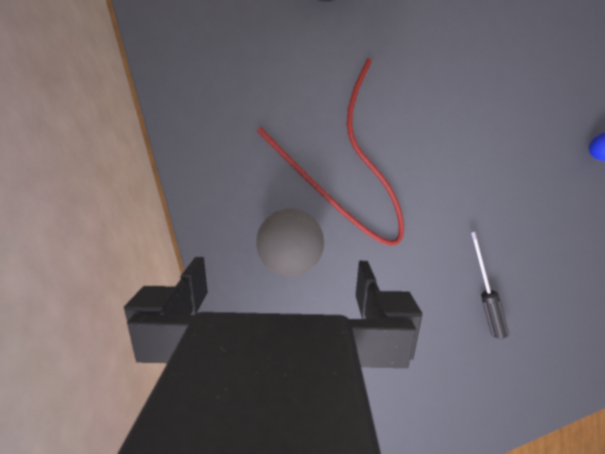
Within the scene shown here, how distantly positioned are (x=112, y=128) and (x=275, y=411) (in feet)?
2.52

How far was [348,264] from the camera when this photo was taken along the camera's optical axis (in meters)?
0.34

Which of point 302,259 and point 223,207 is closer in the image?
point 302,259

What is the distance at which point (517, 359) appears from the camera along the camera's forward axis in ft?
1.33

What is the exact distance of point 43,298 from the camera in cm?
32.6

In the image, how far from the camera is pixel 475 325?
386 millimetres

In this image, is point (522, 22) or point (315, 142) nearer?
point (315, 142)

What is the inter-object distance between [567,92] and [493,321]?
314 mm

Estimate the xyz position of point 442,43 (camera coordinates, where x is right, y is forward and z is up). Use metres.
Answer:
(0.163, 0.338, 0.213)

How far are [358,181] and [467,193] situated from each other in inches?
5.74

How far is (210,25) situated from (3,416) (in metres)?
0.40

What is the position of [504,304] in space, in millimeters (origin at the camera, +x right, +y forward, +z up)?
(271, 393, -104)

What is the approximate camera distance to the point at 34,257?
1.071 feet

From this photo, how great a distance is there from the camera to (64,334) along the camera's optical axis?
34.6 centimetres

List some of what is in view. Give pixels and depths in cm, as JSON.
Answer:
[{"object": "screwdriver", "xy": [492, 303], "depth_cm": 36.6}, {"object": "ball", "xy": [290, 242], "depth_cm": 25.4}]

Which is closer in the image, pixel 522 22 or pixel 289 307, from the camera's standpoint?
pixel 289 307

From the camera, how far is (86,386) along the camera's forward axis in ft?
1.19

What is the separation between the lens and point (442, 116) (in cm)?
34.7
